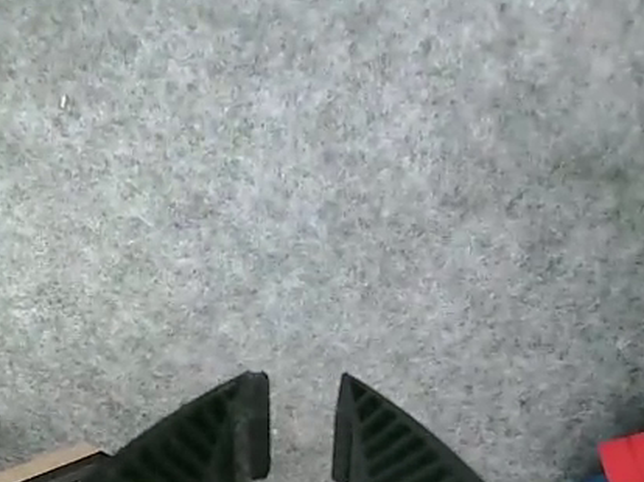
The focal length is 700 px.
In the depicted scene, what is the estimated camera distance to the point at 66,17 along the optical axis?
0.197 m

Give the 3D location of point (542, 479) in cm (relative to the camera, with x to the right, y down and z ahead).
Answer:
(8.0, 8.7, 25.3)

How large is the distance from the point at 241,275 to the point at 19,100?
8.2 cm

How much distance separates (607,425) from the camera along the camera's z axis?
245 mm

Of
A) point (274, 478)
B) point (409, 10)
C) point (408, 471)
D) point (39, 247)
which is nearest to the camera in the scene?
point (408, 471)

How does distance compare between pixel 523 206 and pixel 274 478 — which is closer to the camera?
pixel 523 206

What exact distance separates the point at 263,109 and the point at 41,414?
0.432 feet

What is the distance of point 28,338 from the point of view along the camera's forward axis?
0.231 meters

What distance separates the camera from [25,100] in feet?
0.672

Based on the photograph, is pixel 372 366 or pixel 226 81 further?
pixel 372 366

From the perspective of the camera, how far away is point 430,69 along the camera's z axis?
0.667 feet

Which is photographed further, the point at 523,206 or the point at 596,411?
the point at 596,411

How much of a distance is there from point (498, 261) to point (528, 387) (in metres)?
0.049

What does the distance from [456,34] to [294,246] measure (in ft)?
0.256

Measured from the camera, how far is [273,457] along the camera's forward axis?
24.8cm

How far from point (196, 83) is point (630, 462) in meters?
0.173

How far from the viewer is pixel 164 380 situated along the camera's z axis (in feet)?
0.778

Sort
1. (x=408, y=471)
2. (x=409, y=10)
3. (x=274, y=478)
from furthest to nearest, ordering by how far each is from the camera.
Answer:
1. (x=274, y=478)
2. (x=409, y=10)
3. (x=408, y=471)

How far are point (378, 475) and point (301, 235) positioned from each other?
12.3 cm

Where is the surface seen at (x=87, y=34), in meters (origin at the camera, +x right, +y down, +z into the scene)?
(-0.065, -0.057, 0.199)

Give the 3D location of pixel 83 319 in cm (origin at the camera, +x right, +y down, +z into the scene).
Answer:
(-7.8, 2.6, 22.9)

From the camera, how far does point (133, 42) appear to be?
0.200 m

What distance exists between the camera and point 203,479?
10.2cm
